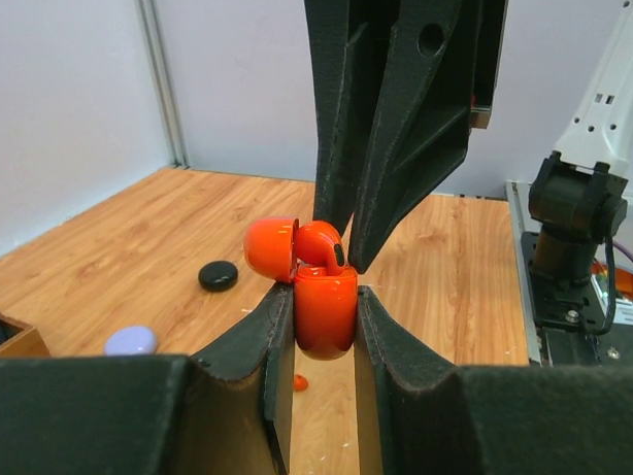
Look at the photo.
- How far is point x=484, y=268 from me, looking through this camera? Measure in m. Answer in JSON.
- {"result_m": 0.518}
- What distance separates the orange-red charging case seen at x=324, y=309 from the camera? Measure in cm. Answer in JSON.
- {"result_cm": 11.8}
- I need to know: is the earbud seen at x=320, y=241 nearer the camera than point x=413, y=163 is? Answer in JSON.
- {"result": true}
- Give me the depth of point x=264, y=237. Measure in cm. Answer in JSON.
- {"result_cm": 12.3}
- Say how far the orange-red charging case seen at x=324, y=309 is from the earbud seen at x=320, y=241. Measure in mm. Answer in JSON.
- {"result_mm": 21}
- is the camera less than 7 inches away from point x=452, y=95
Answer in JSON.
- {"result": true}
